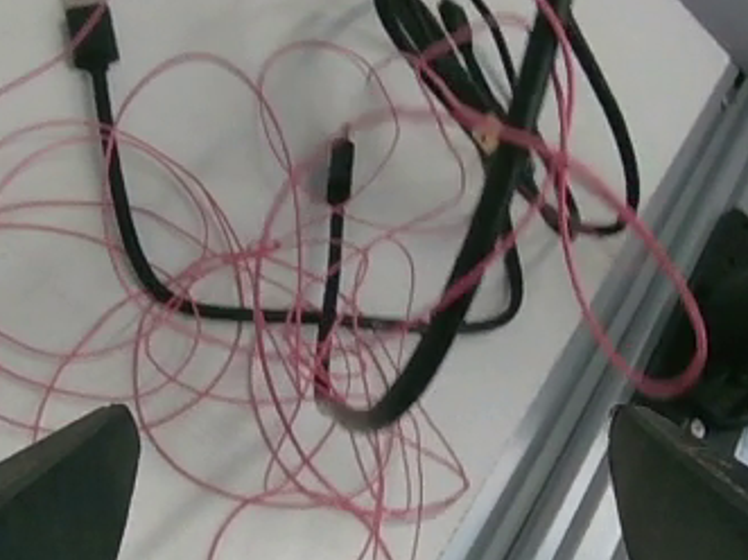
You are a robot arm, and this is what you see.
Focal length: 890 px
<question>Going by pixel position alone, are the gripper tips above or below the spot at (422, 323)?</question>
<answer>Below.</answer>
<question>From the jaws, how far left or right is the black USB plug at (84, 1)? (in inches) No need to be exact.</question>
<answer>Left: 5 in.</answer>
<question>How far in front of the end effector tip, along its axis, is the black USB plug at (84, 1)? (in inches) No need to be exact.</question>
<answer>11 in.</answer>
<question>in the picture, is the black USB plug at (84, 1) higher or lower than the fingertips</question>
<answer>Higher.</answer>
